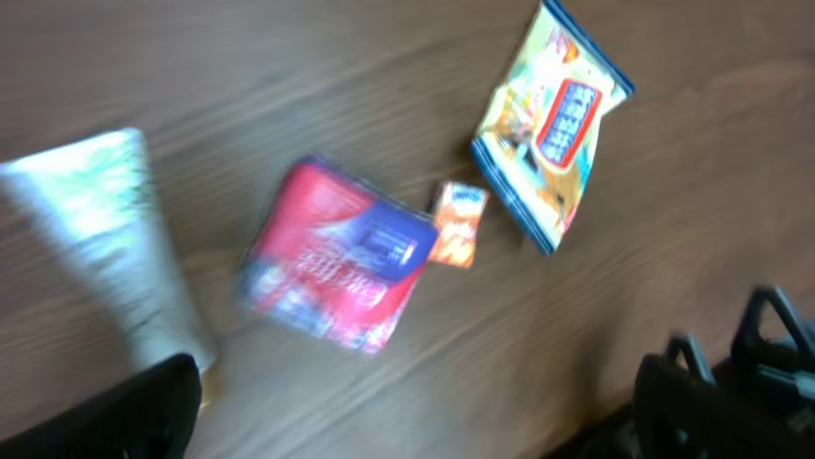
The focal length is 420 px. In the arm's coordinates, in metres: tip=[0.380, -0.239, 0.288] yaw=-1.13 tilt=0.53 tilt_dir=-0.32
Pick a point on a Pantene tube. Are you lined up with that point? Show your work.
Pantene tube: at (80, 186)
Spot straight below the gripper: (289, 251)
Gap right in the image ≈ -0.137 m
Gap up in the image ≈ 0.046 m
Image right, in the arm's axes = (cos(yaw), sin(yaw)) = (cos(-1.13), sin(-1.13)) = (0.427, -0.904)
Image up, in the arm's axes = (-sin(yaw), cos(yaw)) = (0.904, 0.427)
Move = gap right × image right + gap up × image up = -0.137 × (0.427, -0.904) + 0.046 × (0.904, 0.427) = (-0.017, 0.143) m
New position = tip + move = (0.380, -0.239) + (-0.017, 0.143) = (0.363, -0.096) m
Length of the move = √((-0.017)² + 0.143²) = 0.144 m
Lined up (within 0.02 m)? 0.144 ≥ 0.02, so no
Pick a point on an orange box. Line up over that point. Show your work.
Orange box: at (462, 198)
Spot straight below the gripper: (289, 251)
Gap right in the image ≈ 0.160 m
Gap up in the image ≈ 0.042 m
Image right, in the arm's axes = (cos(yaw), sin(yaw)) = (cos(-1.13), sin(-1.13)) = (0.427, -0.904)
Image up, in the arm's axes = (-sin(yaw), cos(yaw)) = (0.904, 0.427)
Move = gap right × image right + gap up × image up = 0.160 × (0.427, -0.904) + 0.042 × (0.904, 0.427) = (0.106, -0.127) m
New position = tip + move = (0.380, -0.239) + (0.106, -0.127) = (0.486, -0.366) m
Length of the move = √(0.106² + (-0.127)²) = 0.165 m
Already lined up (within 0.02 m)? 0.165 ≥ 0.02, so no
